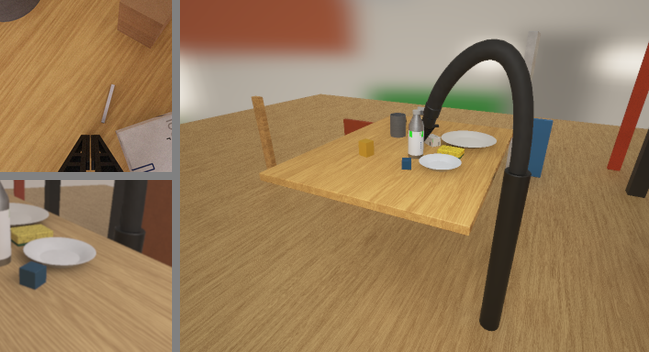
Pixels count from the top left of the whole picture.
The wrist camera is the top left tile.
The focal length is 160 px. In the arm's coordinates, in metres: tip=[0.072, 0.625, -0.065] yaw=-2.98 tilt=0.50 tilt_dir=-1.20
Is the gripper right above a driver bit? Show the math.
Driver bit: at (108, 103)
Spot straight below the gripper: (90, 138)
Offset right in the picture ≈ 0.014 m
Offset up in the picture ≈ 0.026 m
Picture right, in the arm's axes = (cos(yaw), sin(yaw)) = (cos(-2.98), sin(-2.98)) = (-0.987, -0.161)
Picture up, in the arm's axes = (-sin(yaw), cos(yaw)) = (0.161, -0.987)
Move = offset right × picture right + offset up × picture up = 0.014 × (-0.987, -0.161) + 0.026 × (0.161, -0.987) = (-0.010, -0.028) m
Goal = tip + move = (0.072, 0.625) + (-0.010, -0.028) = (0.062, 0.597) m
Distance to move = √((-0.010)² + (-0.028)²) = 0.030 m
Lined up (within 0.02 m)? 0.030 ≥ 0.02, so no
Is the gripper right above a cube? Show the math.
Cube: at (146, 15)
Spot straight below the gripper: (90, 138)
Offset right in the picture ≈ 0.040 m
Offset up in the picture ≈ 0.079 m
Picture right, in the arm's axes = (cos(yaw), sin(yaw)) = (cos(-2.98), sin(-2.98)) = (-0.987, -0.161)
Picture up, in the arm's axes = (-sin(yaw), cos(yaw)) = (0.161, -0.987)
Move = offset right × picture right + offset up × picture up = 0.040 × (-0.987, -0.161) + 0.079 × (0.161, -0.987) = (-0.027, -0.084) m
Goal = tip + move = (0.072, 0.625) + (-0.027, -0.084) = (0.045, 0.541) m
Distance to move = √((-0.027)² + (-0.084)²) = 0.088 m
Lined up (within 0.02 m)? 0.088 ≥ 0.02, so no
